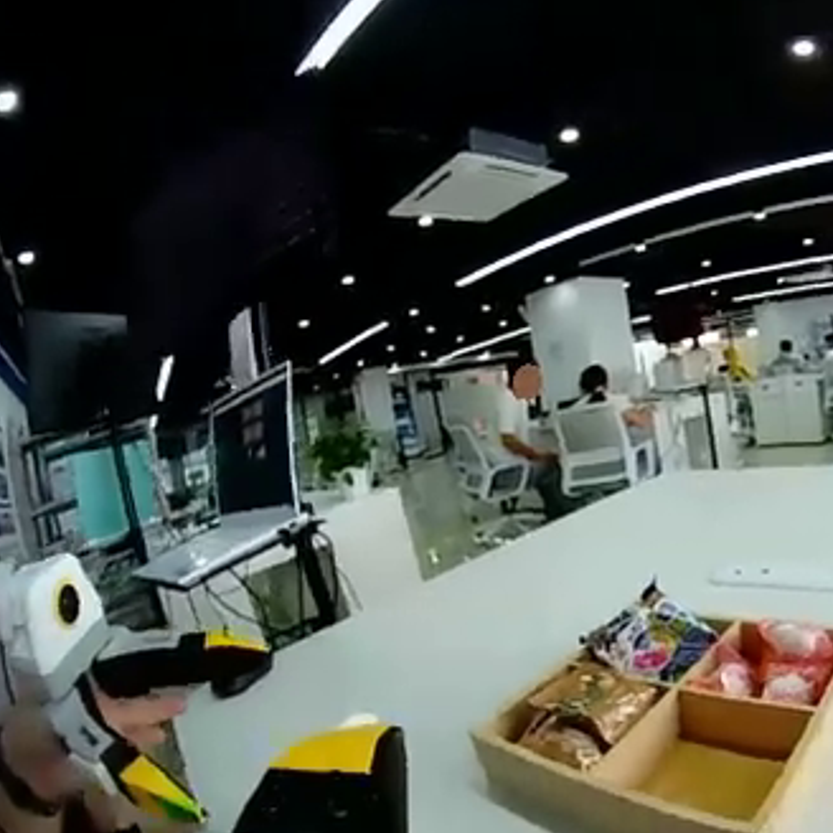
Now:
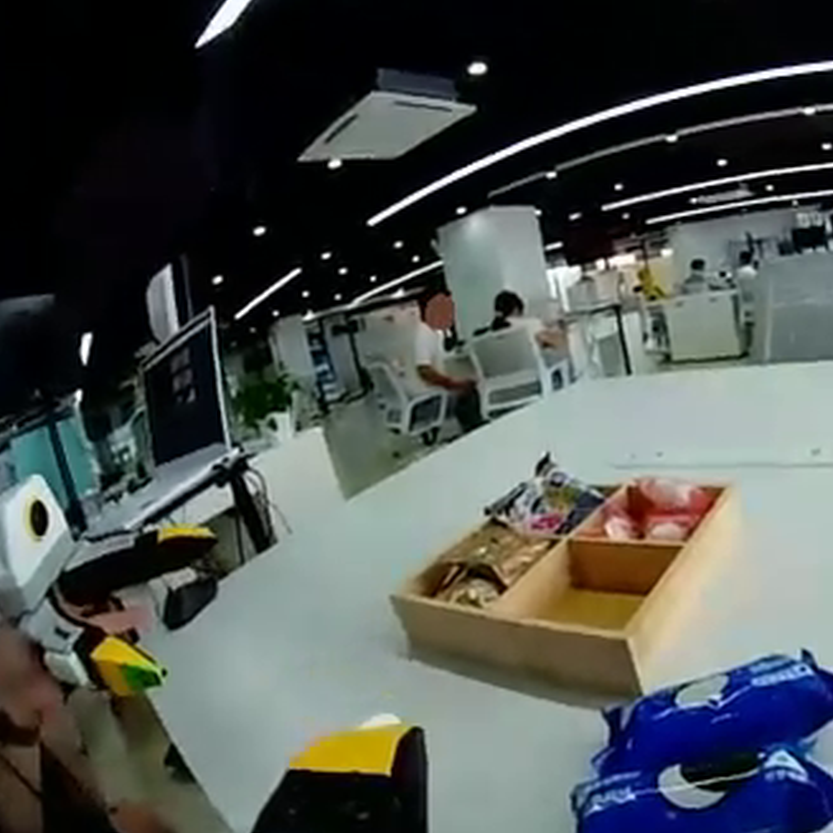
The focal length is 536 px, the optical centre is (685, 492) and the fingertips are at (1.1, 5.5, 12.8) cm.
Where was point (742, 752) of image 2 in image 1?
out of view
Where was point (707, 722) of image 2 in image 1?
out of view
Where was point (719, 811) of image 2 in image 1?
out of view
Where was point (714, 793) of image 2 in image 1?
out of view
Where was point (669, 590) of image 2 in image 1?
[800, 769]
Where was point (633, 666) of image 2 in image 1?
out of view
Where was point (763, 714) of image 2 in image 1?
out of view
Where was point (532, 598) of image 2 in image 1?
[637, 759]
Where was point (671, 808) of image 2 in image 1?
out of view
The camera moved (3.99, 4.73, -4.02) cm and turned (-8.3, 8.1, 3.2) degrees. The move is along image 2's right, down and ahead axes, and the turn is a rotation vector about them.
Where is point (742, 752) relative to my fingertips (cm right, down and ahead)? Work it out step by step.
Match in image 1: out of view, so can't triangulate
Depth ~ 19.8 cm
Right of the camera ~ 2.3 cm
Down from the camera ~ 10.5 cm
Offset = (right, down, depth) - fingertips = (2.3, 10.5, 19.8) - (1.1, 5.5, 12.8) = (1.2, 5.0, 7.0) cm
Would the fingertips close on that exact spot? no
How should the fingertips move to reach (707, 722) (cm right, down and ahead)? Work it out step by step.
Match in image 1: out of view, so can't triangulate
Depth ~ 21.7 cm
Right of the camera ~ 0.9 cm
Down from the camera ~ 10.0 cm
Offset = (right, down, depth) - fingertips = (0.9, 10.0, 21.7) - (1.1, 5.5, 12.8) = (-0.2, 4.5, 8.9) cm
Would the fingertips close on that exact spot? no
